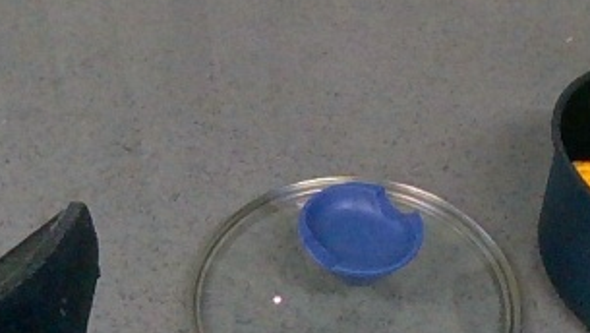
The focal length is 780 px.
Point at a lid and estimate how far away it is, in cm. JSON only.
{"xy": [356, 312], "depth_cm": 39.4}
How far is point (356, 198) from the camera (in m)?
0.386
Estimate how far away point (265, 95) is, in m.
0.561
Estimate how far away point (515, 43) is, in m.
0.629
